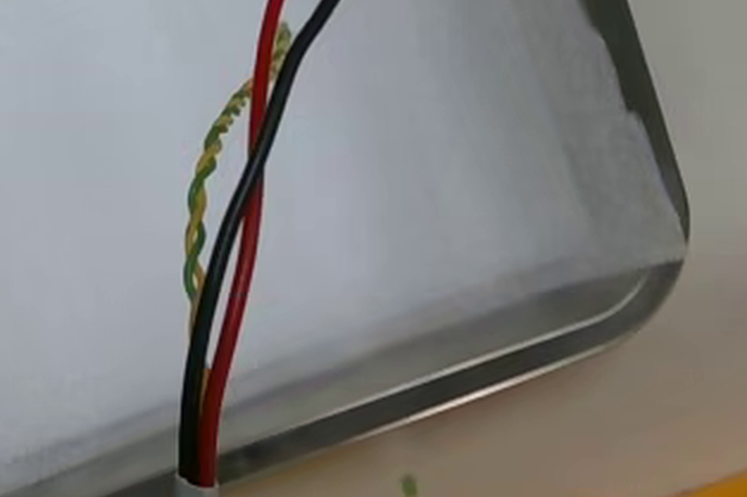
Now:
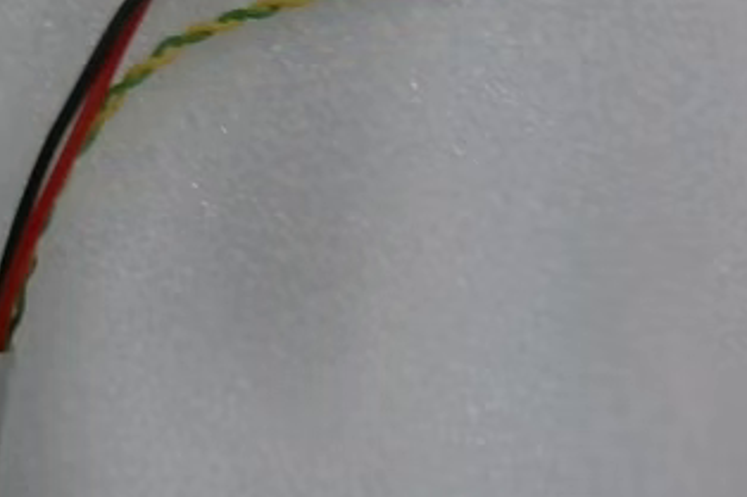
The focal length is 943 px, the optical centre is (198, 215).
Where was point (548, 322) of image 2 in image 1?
[152, 5]
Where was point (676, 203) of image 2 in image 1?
out of view
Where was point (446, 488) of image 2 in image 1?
[138, 93]
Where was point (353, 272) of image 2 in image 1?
[61, 9]
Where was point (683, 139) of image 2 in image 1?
out of view
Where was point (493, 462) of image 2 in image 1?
[154, 75]
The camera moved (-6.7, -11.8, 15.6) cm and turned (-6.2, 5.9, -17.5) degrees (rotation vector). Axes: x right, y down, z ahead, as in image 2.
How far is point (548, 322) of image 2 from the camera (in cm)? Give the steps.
In image 1: (152, 5)
Lens distortion: small
Corrected for the turn = (152, 5) rotated by (6.2, -5.9, 17.5) degrees = (136, -125)
Shift in y = -125 - 322 = -447 px
Pixels from centre = -125 - 215 = -340 px
Depth = (focal length * move down - pixels from centre * move ahead) / shift = (943 * (-11.8) - (-340) * 15.6) / (-447) = (-11127.4 - (-5304)) / (-447) = -5823.4 / (-447) = 13.0 cm
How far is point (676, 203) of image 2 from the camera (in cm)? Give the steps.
In image 1: out of view, so can't triangulate
Depth by eye: about 12.8 cm
